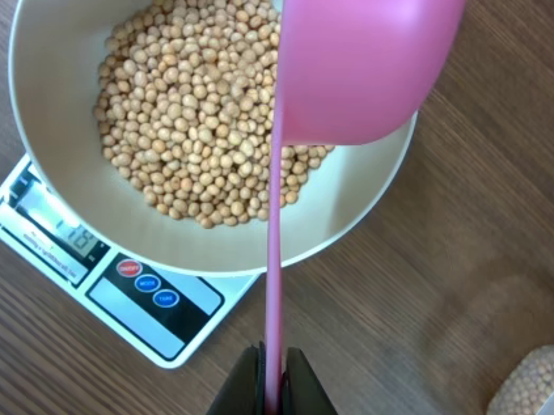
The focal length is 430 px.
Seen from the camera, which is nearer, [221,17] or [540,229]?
[221,17]

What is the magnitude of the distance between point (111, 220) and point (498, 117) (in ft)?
0.84

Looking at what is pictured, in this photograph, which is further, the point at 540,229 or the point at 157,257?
the point at 540,229

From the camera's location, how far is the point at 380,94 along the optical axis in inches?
4.31

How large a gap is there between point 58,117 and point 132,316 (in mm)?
126

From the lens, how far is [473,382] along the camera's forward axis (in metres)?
0.29

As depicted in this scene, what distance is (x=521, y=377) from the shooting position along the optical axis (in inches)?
10.65

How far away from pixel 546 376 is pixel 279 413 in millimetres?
251

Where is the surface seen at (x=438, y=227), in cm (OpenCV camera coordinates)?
(10.8, 1.3, 28.6)

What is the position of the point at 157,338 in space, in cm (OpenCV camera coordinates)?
(-7.3, 8.0, 25.6)

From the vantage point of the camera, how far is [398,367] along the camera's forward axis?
28.5cm

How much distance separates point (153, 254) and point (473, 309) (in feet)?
0.73

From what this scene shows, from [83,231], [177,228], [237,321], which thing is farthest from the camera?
[237,321]

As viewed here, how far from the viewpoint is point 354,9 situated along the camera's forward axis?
9.8 centimetres

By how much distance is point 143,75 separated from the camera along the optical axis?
8.31 inches

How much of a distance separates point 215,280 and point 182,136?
9.0 cm

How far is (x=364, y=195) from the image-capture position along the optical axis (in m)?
0.19

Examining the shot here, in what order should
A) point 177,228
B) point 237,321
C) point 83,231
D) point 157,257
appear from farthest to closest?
point 237,321 → point 83,231 → point 177,228 → point 157,257

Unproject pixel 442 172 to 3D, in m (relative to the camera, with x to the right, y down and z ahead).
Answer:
(0.111, -0.024, 0.286)

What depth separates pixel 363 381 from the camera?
283 mm

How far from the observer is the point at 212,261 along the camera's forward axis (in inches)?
7.33

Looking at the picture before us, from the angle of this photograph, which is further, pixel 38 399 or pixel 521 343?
pixel 521 343

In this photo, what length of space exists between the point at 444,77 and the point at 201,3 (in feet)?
0.55
